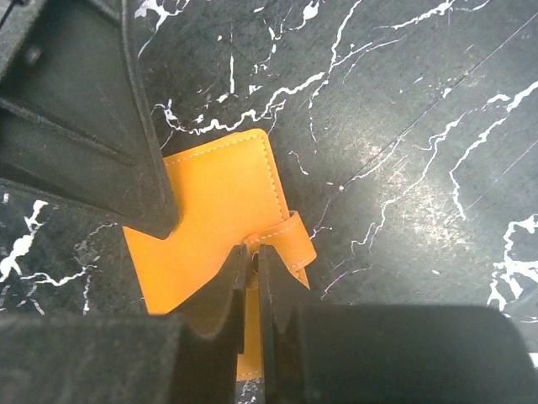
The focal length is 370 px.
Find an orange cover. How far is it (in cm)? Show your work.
Position in the image: (234, 212)
Edges: (130, 254), (286, 205)
Apparent size = √((286 - 130)² + (254 - 205)²) = 164 px
Actual size ≈ 7.6 cm
Distance = focal length × actual size / apparent size = 370 × 7.6 / 164 = 17.1 cm
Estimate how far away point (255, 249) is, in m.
0.15
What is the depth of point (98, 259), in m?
0.19
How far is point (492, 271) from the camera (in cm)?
15.2
